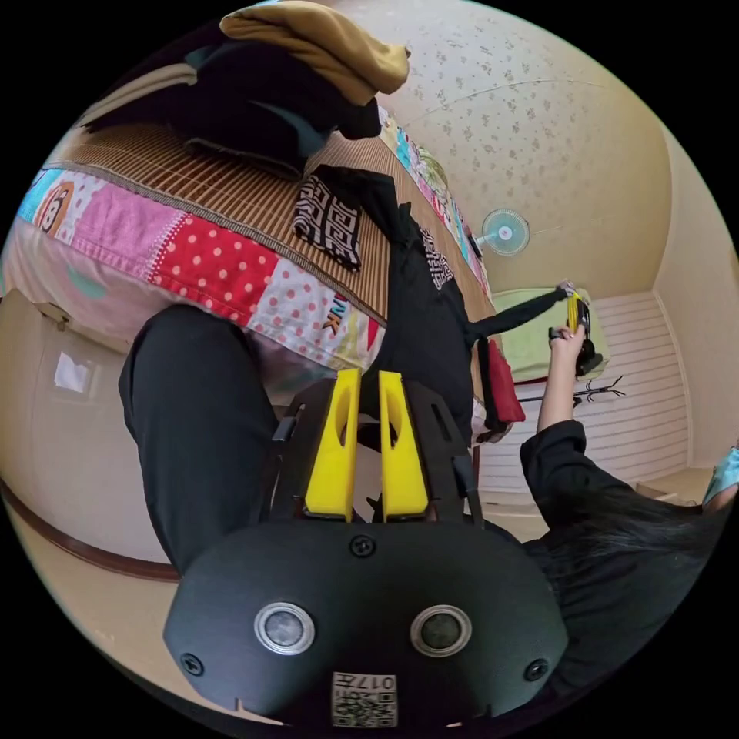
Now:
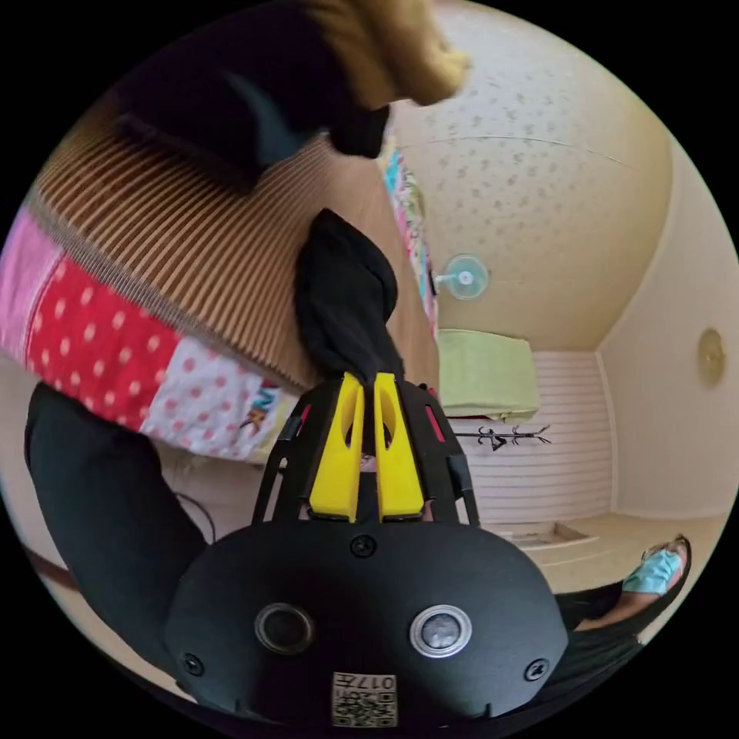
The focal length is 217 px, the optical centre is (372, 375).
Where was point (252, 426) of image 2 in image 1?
[331, 329]
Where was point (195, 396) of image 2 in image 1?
[290, 296]
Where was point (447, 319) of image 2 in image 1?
[499, 279]
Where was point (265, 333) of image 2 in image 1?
[334, 262]
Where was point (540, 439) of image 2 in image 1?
[614, 392]
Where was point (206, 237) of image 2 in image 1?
[281, 205]
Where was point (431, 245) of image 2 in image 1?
[462, 209]
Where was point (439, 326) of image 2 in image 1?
[492, 288]
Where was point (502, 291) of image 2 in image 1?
[545, 240]
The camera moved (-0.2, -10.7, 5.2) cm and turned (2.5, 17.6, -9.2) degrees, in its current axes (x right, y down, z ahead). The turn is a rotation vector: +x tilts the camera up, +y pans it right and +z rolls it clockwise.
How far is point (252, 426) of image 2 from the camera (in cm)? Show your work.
Match in image 1: (331, 329)
Lens distortion: too large to triangulate
Depth by eye ≈ 18.3 cm
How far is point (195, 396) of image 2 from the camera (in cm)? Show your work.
Match in image 1: (290, 296)
Lens distortion: too large to triangulate
Depth by eye ≈ 12.8 cm
